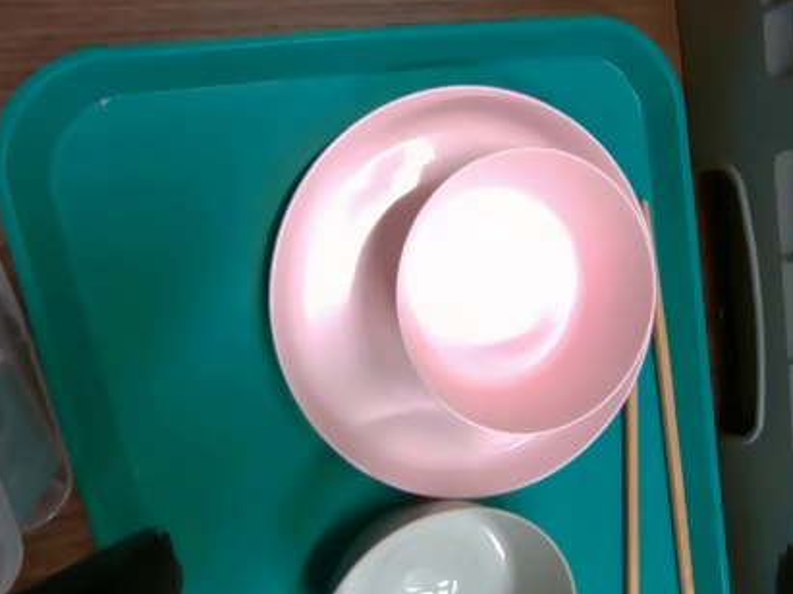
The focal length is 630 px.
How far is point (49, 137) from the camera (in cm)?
23.4
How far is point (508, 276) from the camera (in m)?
0.300
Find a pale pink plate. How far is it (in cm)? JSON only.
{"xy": [386, 425], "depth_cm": 28.6}
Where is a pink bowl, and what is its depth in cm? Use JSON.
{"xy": [527, 255], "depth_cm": 30.1}
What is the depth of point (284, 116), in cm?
26.6
